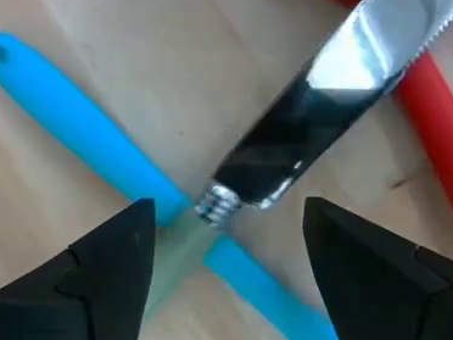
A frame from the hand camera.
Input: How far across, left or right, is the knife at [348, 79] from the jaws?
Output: Just about 2.3cm to the right.
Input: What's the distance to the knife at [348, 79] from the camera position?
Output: I'd say 9.0cm.
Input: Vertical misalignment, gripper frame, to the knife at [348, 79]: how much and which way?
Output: Approximately 4.0cm up.
